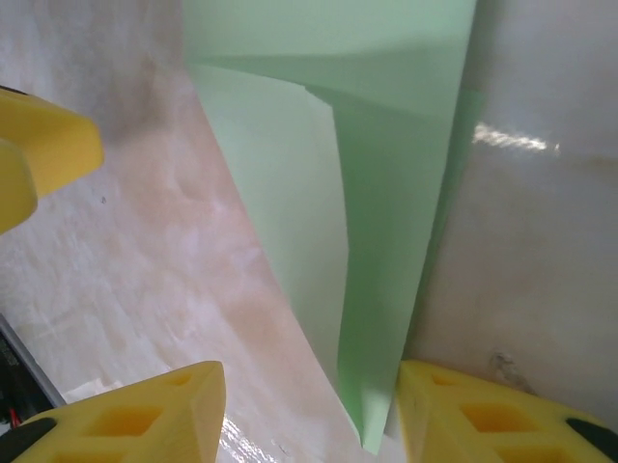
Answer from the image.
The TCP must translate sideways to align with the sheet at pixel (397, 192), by 20 millimeters right.
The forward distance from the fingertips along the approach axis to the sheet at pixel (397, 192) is 15 millimeters.
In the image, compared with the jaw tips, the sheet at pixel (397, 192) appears higher.
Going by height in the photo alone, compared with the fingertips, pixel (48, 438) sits lower.
